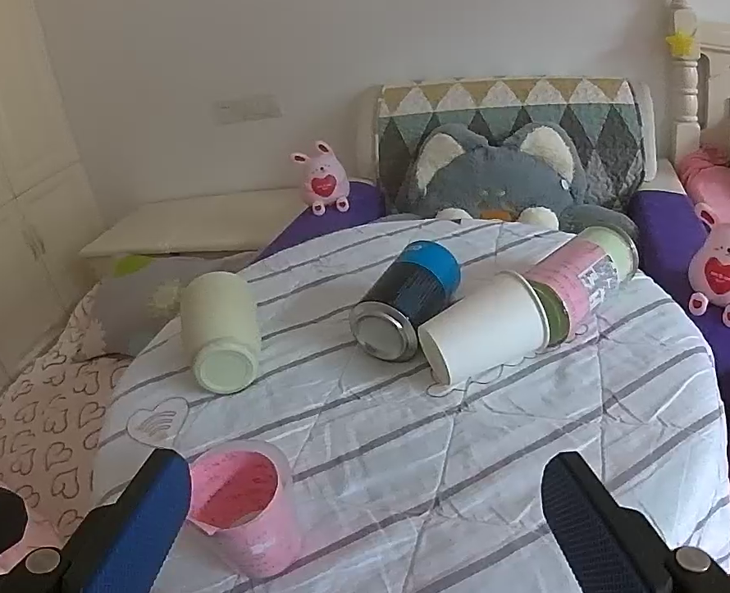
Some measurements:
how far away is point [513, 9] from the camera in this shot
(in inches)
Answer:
44
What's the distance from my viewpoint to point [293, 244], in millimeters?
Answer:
1039
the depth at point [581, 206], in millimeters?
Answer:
1007
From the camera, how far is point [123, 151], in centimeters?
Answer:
184
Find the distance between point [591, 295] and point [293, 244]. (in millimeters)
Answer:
734
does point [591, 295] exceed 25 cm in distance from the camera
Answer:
yes
